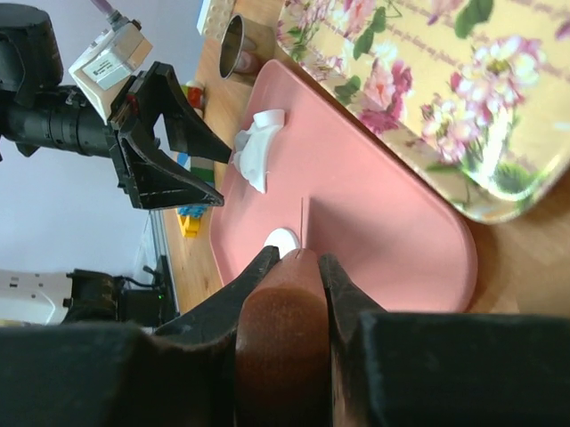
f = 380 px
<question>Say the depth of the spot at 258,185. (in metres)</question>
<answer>Around 0.374 metres</answer>
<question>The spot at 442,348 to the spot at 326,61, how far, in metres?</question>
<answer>Around 0.293 metres</answer>
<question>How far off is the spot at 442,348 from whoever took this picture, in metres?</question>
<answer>Around 0.038 metres</answer>
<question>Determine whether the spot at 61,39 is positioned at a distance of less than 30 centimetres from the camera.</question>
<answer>No</answer>
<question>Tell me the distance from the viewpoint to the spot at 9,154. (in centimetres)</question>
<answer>Around 72.8 centimetres</answer>
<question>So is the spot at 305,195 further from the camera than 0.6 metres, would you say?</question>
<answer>No</answer>
